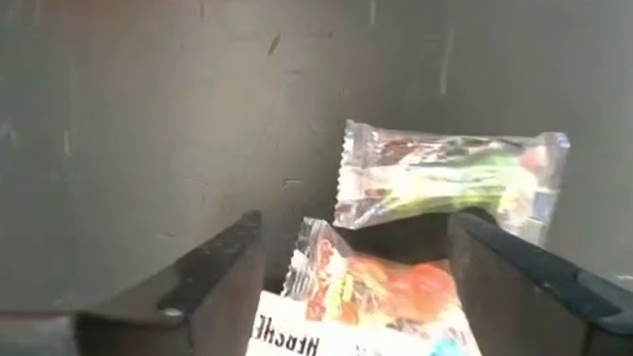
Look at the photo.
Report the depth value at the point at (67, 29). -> Looks like 16.2 centimetres.
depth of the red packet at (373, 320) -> I'd say 14.6 centimetres.
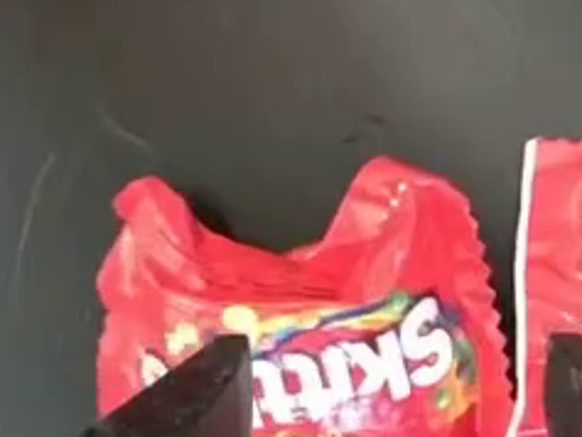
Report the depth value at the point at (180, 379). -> Looks like 8.7 centimetres.
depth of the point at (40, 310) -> I'd say 16.1 centimetres.
